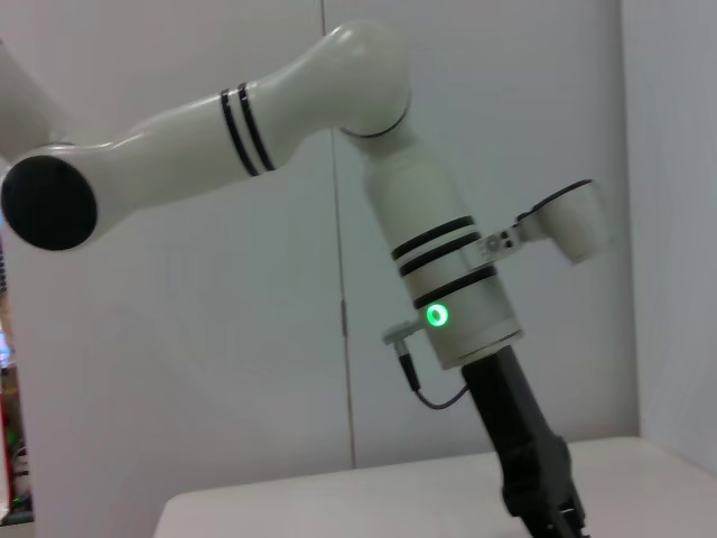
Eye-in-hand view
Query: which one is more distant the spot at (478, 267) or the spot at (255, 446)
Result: the spot at (255, 446)
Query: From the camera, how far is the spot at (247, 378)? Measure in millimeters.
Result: 812 mm
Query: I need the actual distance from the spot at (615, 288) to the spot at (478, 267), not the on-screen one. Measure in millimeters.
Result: 506 mm
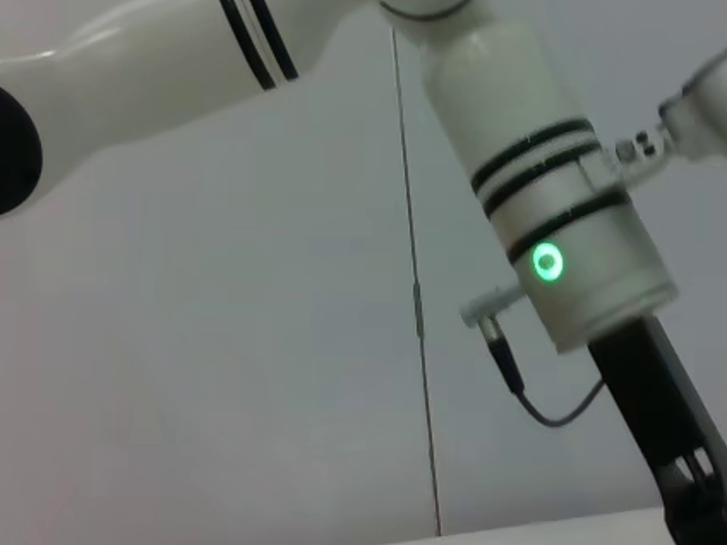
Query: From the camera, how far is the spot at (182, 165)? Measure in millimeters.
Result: 810 mm
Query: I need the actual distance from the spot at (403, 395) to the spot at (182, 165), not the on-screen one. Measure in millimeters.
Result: 249 mm
